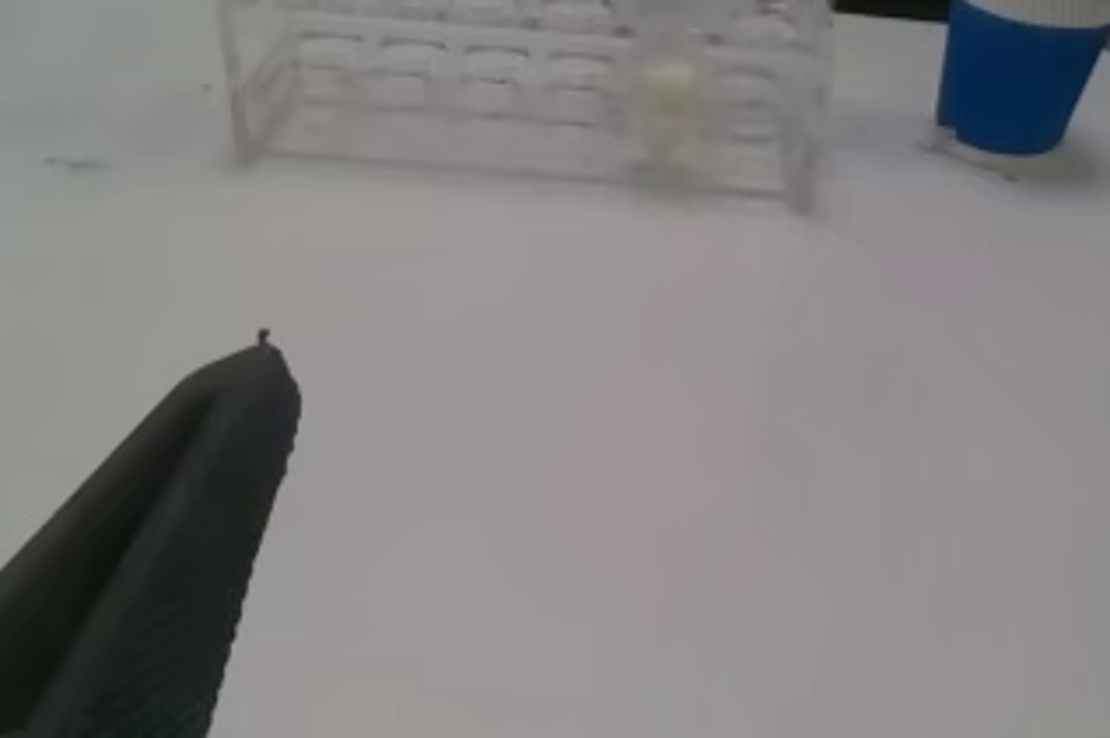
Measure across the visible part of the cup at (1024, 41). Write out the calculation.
True size: about 6.4 cm
Edge pixels: (949, 33), (1102, 51)
Size in the image = sqrt((1102 - 949)^2 + (51 - 33)^2) = 154 px
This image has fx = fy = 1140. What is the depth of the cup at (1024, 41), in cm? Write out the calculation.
Distance = focal length * true size / size in the image = 1140 * 6.4 / 154 = 47.4 cm
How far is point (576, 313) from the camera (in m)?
0.403
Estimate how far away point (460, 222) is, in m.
0.445
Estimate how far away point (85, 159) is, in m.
0.462
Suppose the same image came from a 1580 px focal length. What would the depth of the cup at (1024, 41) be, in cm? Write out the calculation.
Distance = focal length * true size / size in the image = 1580 * 6.4 / 154 = 65.7 cm
